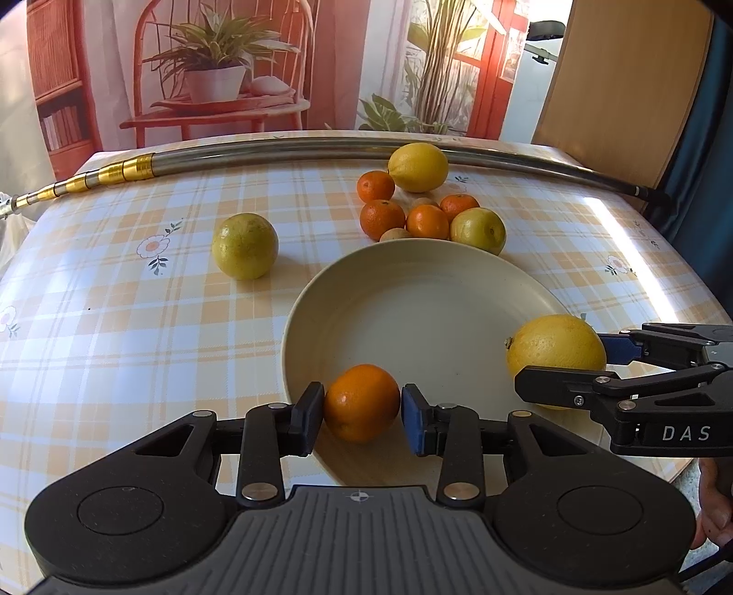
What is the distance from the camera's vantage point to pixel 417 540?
0.155ft

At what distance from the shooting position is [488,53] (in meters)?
0.596

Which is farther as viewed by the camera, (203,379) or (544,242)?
(544,242)

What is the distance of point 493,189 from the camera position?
37.9cm

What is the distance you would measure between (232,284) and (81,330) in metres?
0.124

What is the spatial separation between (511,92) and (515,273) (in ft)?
2.397

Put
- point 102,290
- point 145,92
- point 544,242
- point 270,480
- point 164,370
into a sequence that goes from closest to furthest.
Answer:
point 270,480
point 164,370
point 102,290
point 544,242
point 145,92

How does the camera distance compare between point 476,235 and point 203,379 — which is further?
point 476,235

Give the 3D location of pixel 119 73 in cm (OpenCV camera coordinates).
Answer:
(-53.8, -52.9, 48.1)

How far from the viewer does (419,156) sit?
310mm

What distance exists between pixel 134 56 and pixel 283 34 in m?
0.342

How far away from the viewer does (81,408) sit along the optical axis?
0.152 m

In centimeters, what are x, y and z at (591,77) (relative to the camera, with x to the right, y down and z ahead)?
(47.9, -48.2, 46.1)

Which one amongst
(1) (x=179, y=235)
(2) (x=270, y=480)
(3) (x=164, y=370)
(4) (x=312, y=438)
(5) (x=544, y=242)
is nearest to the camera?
(2) (x=270, y=480)

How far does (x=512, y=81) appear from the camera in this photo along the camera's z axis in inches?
25.65

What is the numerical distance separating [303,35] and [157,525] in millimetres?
795

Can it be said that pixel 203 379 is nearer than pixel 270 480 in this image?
No

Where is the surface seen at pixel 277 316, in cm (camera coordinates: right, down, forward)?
(-5.3, 0.5, 21.8)

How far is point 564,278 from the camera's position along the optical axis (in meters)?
0.279

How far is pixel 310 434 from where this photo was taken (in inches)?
4.23

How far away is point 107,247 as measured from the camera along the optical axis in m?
0.245

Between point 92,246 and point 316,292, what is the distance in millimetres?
235

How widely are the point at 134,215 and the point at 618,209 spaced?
66.2 cm
